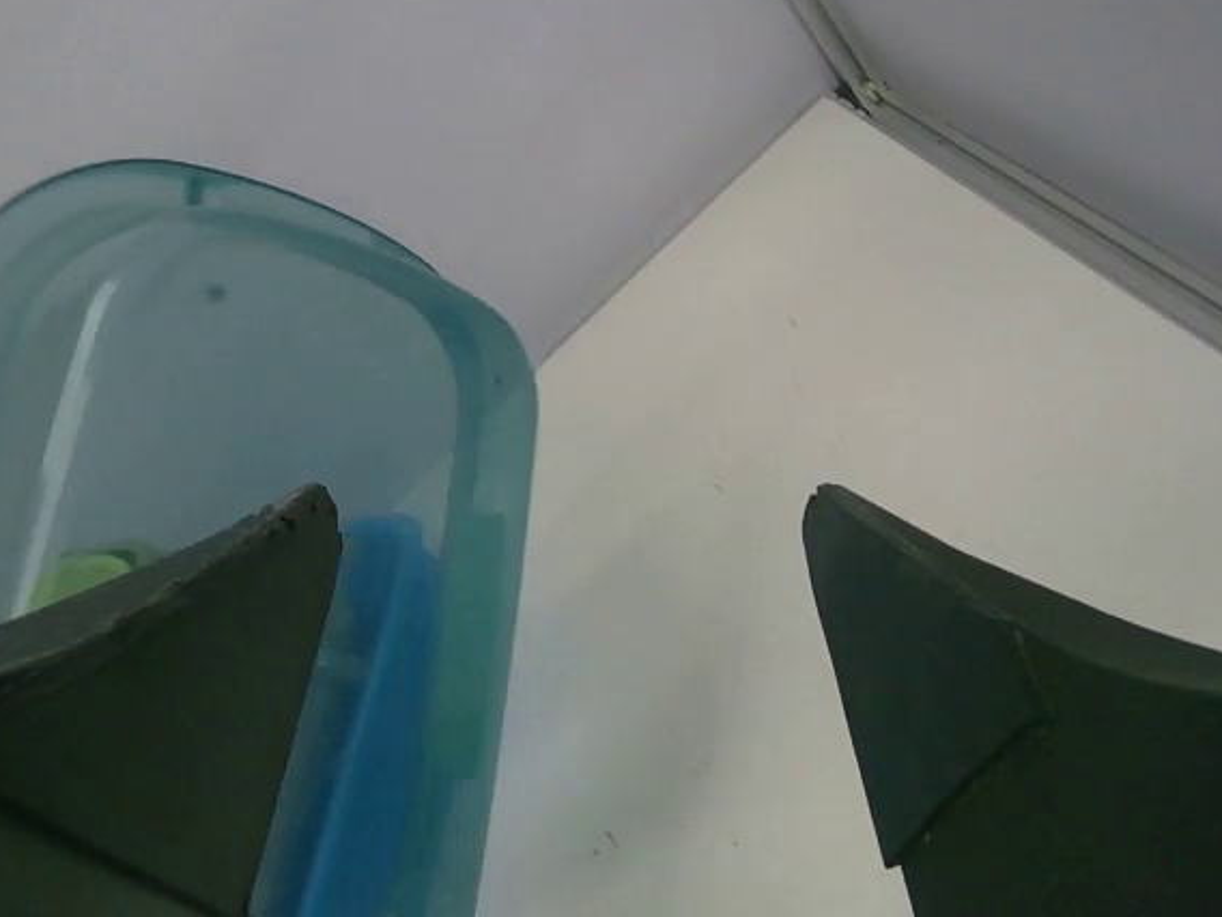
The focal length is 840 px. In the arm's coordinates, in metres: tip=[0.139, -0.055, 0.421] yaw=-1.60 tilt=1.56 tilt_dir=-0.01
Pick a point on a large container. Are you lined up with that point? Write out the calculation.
Large container: pixel (48, 422)
Spot straight below the gripper: (1130, 852)
Gap right in the picture: about -0.210 m
Gap up in the picture: about 0.097 m
Picture right, in the arm's axes = (cos(yaw), sin(yaw)) = (cos(-1.60), sin(-1.60)) = (-0.029, -1.000)
Picture up, in the arm's axes = (-sin(yaw), cos(yaw)) = (1.000, -0.029)
Move = gap right * picture right + gap up * picture up = -0.210 * (-0.029, -1.000) + 0.097 * (1.000, -0.029) = (0.103, 0.207) m
Goal = tip + move = (0.139, -0.055) + (0.103, 0.207) = (0.242, 0.152) m
Length of the move = sqrt(0.103^2 + 0.207^2) = 0.231 m
Lined up (within 0.02 m)? 0.231 >= 0.02, so no
